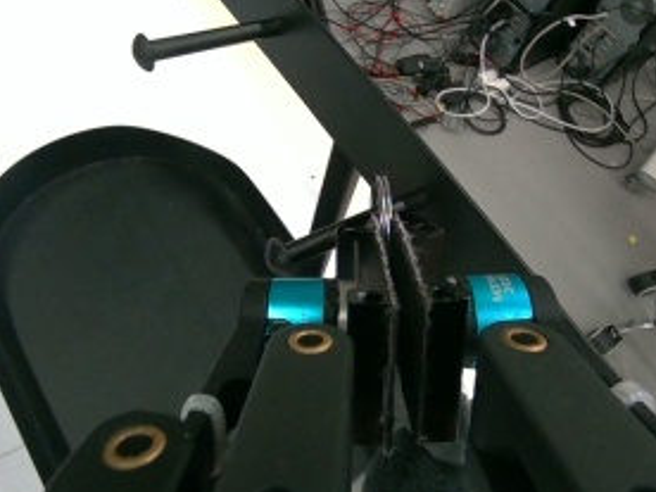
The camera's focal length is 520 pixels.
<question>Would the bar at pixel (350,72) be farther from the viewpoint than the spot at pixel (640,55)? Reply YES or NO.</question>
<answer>NO.</answer>
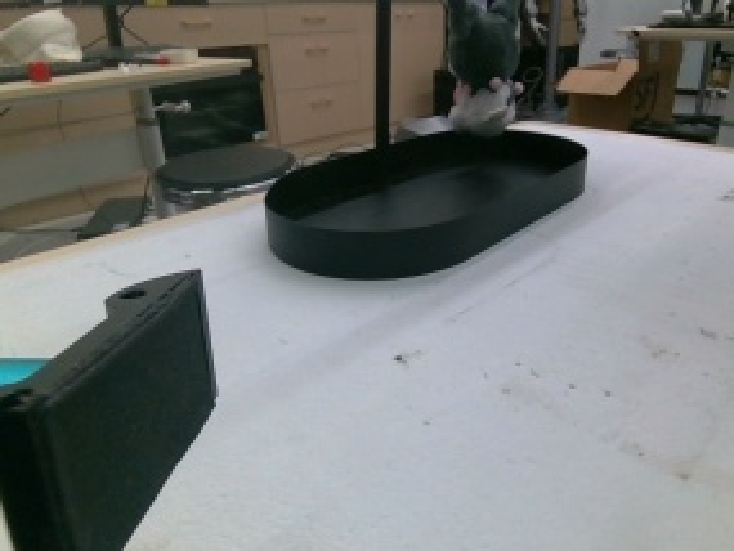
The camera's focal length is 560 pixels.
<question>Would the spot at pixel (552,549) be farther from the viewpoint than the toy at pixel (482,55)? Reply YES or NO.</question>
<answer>NO.</answer>
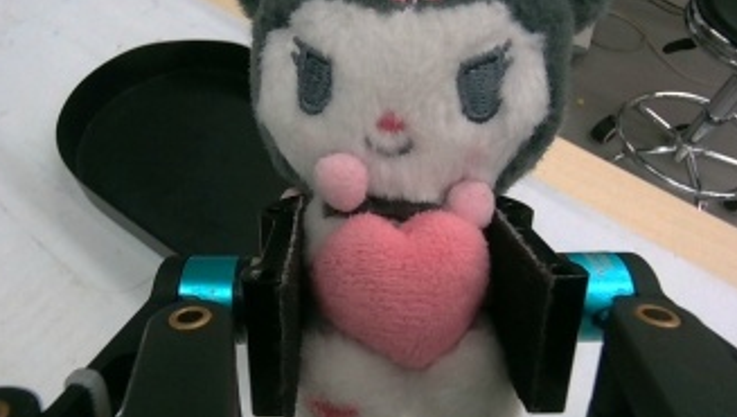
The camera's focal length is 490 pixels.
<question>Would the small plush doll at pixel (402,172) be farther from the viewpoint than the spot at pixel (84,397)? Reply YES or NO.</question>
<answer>YES.</answer>
